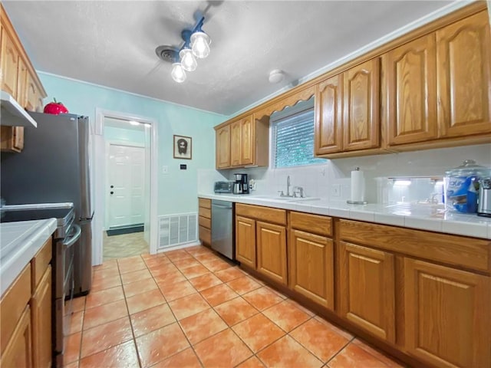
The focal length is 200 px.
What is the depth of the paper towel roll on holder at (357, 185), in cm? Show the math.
Edges: (359, 167), (355, 204)
Physical size ≈ 32.1 cm
Apparent size = √((359 − 355)² + (204 − 167)²) = 37 px
Distance = focal length × physical size / apparent size = 200 × 32.1 / 37 = 173.5 cm
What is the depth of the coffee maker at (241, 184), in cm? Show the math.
Edges: (241, 173), (241, 194)
Physical size ≈ 32.7 cm
Apparent size = 194 − 173 = 21 px
Distance = focal length × physical size / apparent size = 200 × 32.7 / 21 = 311.4 cm
